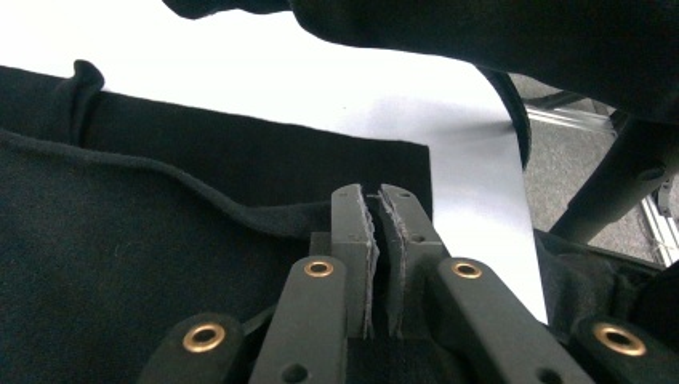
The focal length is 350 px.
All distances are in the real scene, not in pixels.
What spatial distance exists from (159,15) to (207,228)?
198 millimetres

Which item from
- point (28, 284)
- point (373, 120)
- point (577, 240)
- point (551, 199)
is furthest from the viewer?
point (551, 199)

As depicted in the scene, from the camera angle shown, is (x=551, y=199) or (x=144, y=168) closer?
(x=144, y=168)

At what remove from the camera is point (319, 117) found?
0.757 ft

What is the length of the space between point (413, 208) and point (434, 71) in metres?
0.203

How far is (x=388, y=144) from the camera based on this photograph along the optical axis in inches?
8.67

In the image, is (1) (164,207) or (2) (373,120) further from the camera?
(2) (373,120)

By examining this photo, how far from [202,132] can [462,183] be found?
0.161 metres

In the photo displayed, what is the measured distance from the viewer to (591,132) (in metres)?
1.260

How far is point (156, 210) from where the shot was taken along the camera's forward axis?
0.179m

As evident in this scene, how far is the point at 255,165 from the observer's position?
201 mm

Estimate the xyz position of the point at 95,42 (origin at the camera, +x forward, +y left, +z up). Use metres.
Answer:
(0.247, 0.175, 0.108)

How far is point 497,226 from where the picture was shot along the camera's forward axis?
0.652 feet

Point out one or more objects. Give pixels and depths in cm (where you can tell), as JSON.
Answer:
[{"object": "black cloth", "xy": [160, 240], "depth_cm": 17.1}, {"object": "dark sleeve", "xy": [481, 31]}]

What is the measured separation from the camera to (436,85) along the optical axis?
0.261m

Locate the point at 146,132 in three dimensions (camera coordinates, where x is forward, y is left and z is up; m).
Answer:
(0.207, 0.115, 0.036)

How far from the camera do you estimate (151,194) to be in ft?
0.604

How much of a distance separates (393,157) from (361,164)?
0.021m
